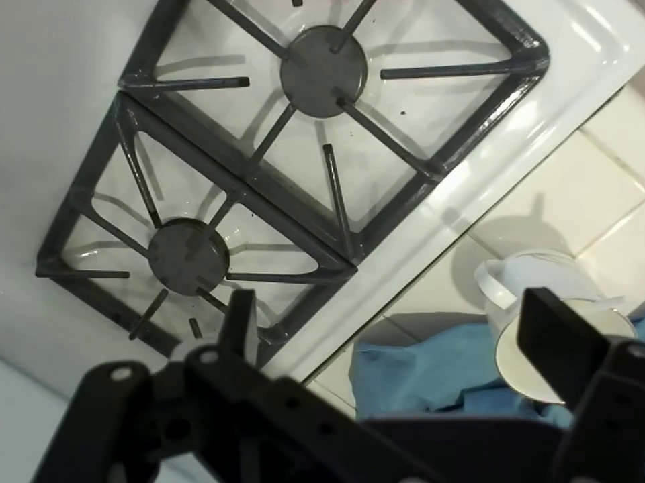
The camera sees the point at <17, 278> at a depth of 20.3 inches.
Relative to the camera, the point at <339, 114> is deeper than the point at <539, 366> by 9.1 inches.
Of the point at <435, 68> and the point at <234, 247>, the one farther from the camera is the point at <234, 247>.
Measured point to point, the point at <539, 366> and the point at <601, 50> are 11.4 inches apart.
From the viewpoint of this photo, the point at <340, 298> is 18.4 inches away.
